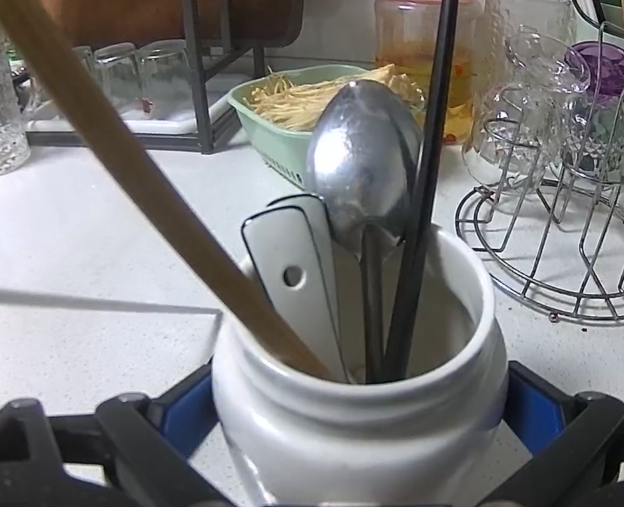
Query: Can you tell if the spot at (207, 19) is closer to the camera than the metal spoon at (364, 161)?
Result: no
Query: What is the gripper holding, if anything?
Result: It is holding a white jar with utensils standing in it.
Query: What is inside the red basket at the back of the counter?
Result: The basket is light green, with pale, thin strands in it.
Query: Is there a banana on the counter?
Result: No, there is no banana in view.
